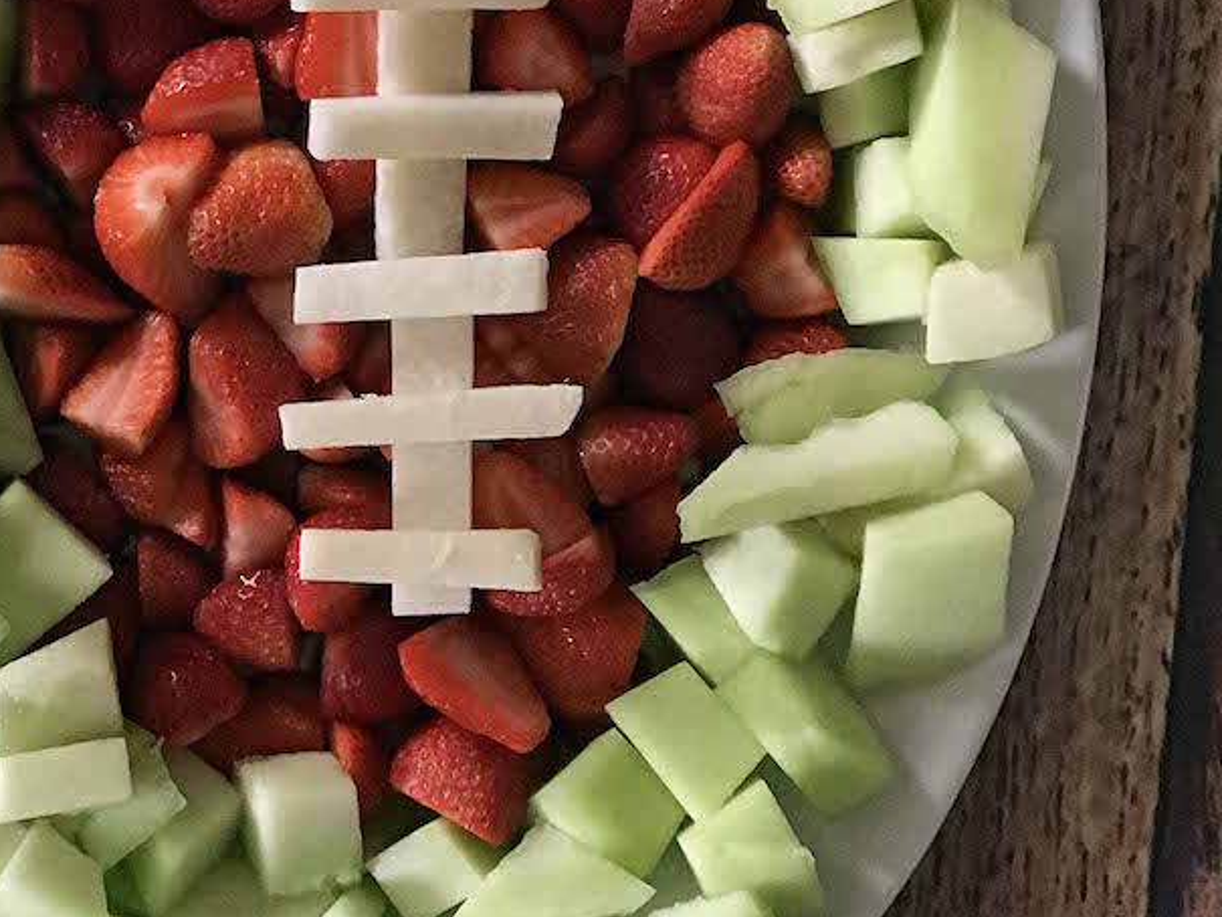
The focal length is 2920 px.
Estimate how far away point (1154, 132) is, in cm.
56.7
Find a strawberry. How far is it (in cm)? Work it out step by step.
Location: (158, 221)
Opposite edges: (156, 136), (158, 308)
Size in the image = √((158 − 156)² + (308 − 136)²) = 172 px
Actual size ≈ 3.2 cm
Distance from the camera = focal length × actual size / size in the image = 2920 × 3.2 / 172 = 54.3 cm
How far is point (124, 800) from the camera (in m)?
0.534
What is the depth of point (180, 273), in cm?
54.1
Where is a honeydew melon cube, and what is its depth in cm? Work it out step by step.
Location: (823, 471)
Opposite edges: (679, 516), (950, 433)
Size in the image = √((950 − 679)² + (516 − 433)²) = 283 px
Actual size ≈ 5.2 cm
Distance from the camera = focal length × actual size / size in the image = 2920 × 5.2 / 283 = 53.7 cm
